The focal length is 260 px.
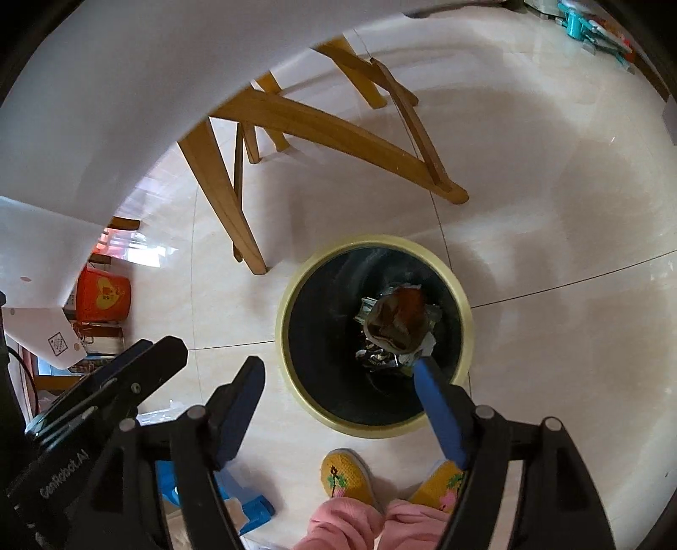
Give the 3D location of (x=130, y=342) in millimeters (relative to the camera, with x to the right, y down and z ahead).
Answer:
(-1061, 258, 977)

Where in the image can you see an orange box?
(104, 297)

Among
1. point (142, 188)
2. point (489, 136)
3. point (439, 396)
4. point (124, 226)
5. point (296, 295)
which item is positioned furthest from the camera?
point (142, 188)

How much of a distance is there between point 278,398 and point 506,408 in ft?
1.698

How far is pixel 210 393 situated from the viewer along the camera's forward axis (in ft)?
2.250

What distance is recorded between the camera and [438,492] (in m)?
0.365

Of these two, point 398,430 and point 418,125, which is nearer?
point 398,430

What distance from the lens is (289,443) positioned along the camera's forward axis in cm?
56.3

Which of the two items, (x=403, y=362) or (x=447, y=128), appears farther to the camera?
(x=447, y=128)

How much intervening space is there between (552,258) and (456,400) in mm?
500

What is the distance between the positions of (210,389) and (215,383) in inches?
1.47

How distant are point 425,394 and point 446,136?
0.606m

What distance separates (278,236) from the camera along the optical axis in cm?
63.6

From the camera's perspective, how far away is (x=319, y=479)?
52.1cm

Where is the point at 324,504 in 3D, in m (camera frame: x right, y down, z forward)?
(-0.029, 0.410, 0.372)

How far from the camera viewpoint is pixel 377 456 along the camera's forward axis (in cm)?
47.9

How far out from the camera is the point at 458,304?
9.65 inches

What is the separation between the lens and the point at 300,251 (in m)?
0.606
